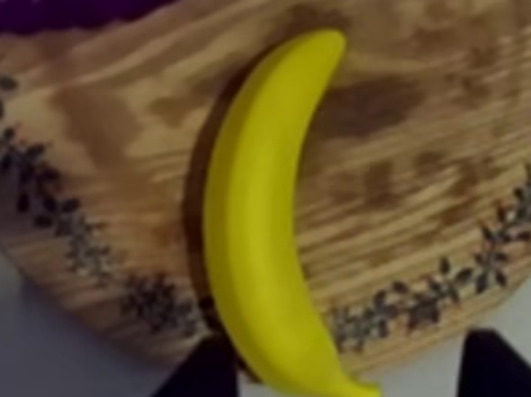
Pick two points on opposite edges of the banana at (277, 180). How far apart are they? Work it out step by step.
Real size ≈ 13.5 cm
Opposite edges: (266, 56), (298, 395)
Size in the image = √((298 − 266)² + (395 − 56)²) = 341 px
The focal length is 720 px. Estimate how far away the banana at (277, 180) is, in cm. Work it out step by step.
Distance = focal length × real size ÷ size in the image = 720 × 13.5 ÷ 341 = 28.5 cm
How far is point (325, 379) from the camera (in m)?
0.277
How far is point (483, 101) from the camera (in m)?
0.344
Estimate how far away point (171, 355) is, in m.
0.281
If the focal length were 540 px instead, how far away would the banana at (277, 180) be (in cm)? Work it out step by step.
Distance = focal length × real size ÷ size in the image = 540 × 13.5 ÷ 341 = 21.4 cm
